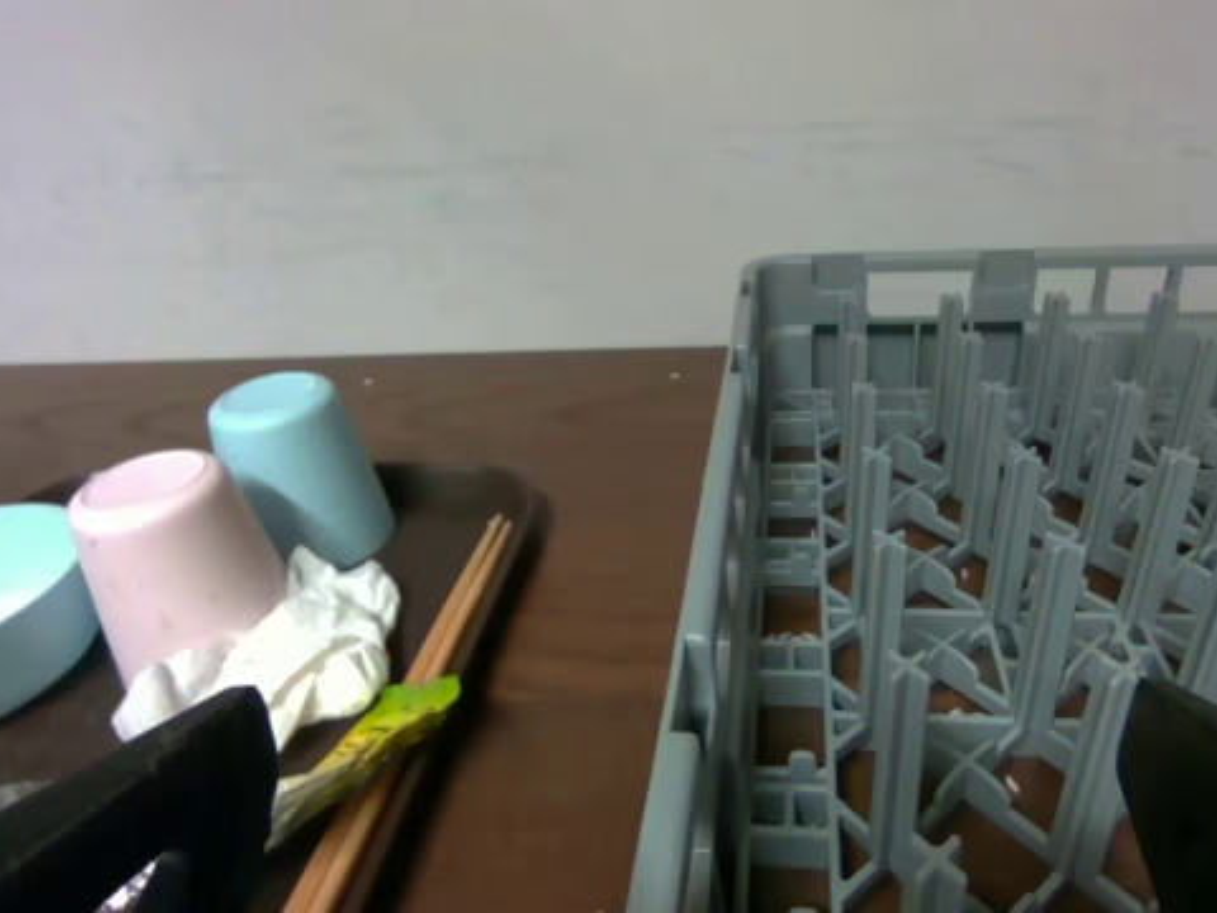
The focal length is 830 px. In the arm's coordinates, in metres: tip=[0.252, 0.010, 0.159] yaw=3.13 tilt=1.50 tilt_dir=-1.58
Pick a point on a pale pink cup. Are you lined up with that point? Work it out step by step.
Pale pink cup: pixel (178, 554)
Spot straight below the gripper: below the image
Gap right in the image ≈ -0.206 m
Gap up in the image ≈ 0.184 m
Image right, in the arm's axes = (cos(yaw), sin(yaw)) = (cos(3.13), sin(3.13)) = (-1.000, 0.012)
Image up, in the arm's axes = (-sin(yaw), cos(yaw)) = (-0.012, -1.000)
Move = gap right × image right + gap up × image up = -0.206 × (-1.000, 0.012) + 0.184 × (-0.012, -1.000) = (0.204, -0.186) m
Target = tip + move = (0.252, 0.010) + (0.204, -0.186) = (0.456, -0.176) m
Length of the move = √(0.204² + (-0.186)²) = 0.276 m
Lined up (within 0.02 m)? 0.276 ≥ 0.02, so no
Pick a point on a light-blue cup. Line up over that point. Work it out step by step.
Light-blue cup: pixel (290, 447)
Spot straight below the gripper: below the image
Gap right in the image ≈ -0.196 m
Gap up in the image ≈ 0.258 m
Image right, in the arm's axes = (cos(yaw), sin(yaw)) = (cos(3.13), sin(3.13)) = (-1.000, 0.012)
Image up, in the arm's axes = (-sin(yaw), cos(yaw)) = (-0.012, -1.000)
Move = gap right × image right + gap up × image up = -0.196 × (-1.000, 0.012) + 0.258 × (-0.012, -1.000) = (0.193, -0.260) m
Target = tip + move = (0.252, 0.010) + (0.193, -0.260) = (0.445, -0.250) m
Length of the move = √(0.193² + (-0.260)²) = 0.324 m
Lined up already (within 0.02 m)? 0.324 ≥ 0.02, so no
